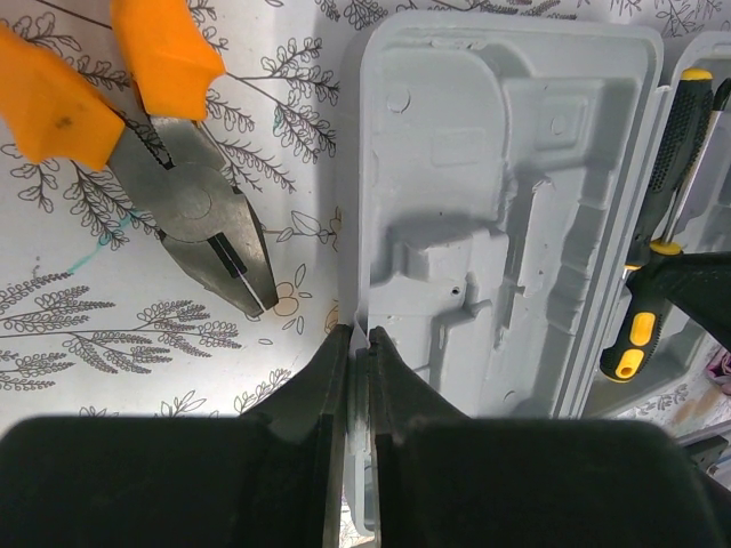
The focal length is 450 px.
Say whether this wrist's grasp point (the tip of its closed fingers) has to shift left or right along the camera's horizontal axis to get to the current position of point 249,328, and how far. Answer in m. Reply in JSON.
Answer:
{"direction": "left", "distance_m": 0.036}

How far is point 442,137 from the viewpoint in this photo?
0.148 meters

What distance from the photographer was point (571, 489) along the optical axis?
1.21 inches

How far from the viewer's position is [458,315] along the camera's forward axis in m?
0.173

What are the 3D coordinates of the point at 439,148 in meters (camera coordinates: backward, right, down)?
(-0.149, 0.024, -0.044)

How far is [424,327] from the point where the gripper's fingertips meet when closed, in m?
0.034

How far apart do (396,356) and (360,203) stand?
45 mm

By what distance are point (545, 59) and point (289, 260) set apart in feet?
0.345

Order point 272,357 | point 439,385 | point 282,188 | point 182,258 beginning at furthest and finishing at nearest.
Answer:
point 439,385, point 272,357, point 282,188, point 182,258

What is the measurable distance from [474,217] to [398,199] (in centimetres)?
3.4

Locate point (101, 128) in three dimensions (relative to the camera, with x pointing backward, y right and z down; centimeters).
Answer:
(-9.2, -5.6, -3.2)

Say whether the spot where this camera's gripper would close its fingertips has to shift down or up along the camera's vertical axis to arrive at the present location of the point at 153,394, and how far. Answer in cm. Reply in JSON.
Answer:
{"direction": "down", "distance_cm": 1.9}

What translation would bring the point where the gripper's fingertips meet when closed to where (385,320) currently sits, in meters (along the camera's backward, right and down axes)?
(-0.013, 0.010, -0.004)

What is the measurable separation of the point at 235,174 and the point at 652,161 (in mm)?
160

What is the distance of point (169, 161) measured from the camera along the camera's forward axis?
11.2 centimetres

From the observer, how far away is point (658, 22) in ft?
0.585

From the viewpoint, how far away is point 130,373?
137 mm

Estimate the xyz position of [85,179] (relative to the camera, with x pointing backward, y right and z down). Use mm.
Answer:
(-111, -71, -25)

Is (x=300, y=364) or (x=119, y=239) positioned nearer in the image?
(x=119, y=239)

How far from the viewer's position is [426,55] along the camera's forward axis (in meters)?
0.133

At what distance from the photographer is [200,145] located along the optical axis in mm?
105

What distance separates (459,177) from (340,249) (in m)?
0.050

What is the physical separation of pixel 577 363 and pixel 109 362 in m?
0.198

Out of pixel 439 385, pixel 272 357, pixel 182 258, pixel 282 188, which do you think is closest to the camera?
pixel 182 258

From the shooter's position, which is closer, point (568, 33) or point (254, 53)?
point (254, 53)

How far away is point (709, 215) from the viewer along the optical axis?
9.87 inches

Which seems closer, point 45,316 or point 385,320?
point 45,316
